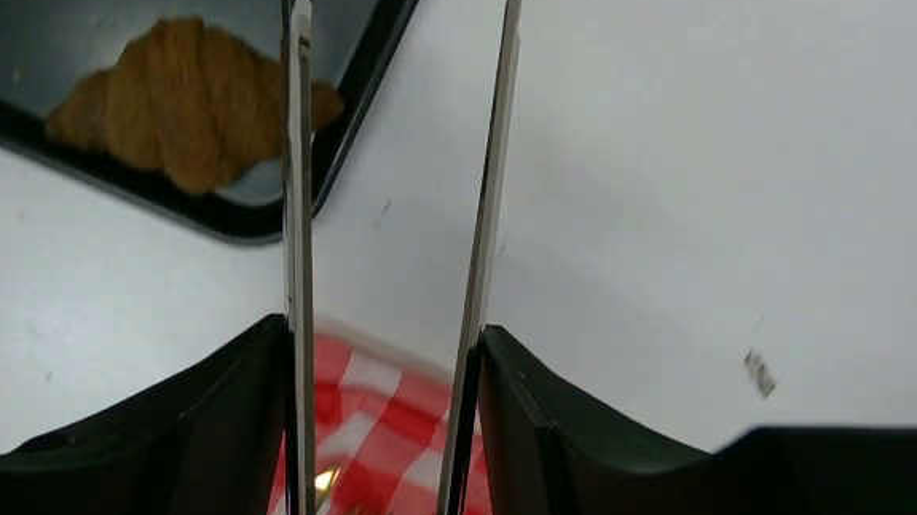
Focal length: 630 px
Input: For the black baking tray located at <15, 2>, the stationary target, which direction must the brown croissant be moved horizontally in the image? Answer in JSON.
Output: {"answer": "left"}
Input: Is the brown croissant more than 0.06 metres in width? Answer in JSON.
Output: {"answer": true}
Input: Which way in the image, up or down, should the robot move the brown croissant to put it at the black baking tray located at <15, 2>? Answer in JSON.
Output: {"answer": "up"}
